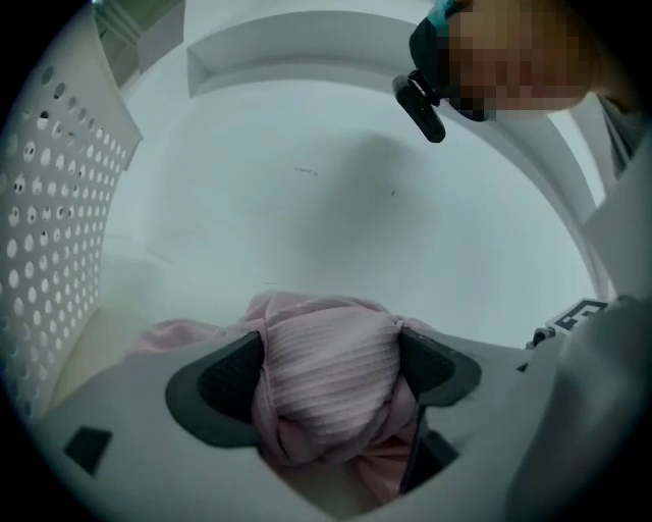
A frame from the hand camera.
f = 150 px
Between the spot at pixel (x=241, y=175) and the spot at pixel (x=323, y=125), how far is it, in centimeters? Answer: 20.4
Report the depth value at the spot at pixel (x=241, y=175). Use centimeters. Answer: 28.2
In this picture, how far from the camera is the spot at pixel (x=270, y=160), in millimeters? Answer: 277
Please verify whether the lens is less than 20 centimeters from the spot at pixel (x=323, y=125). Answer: nope
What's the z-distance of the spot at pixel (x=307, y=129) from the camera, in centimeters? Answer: 27.0
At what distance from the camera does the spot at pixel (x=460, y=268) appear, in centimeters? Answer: 26.3
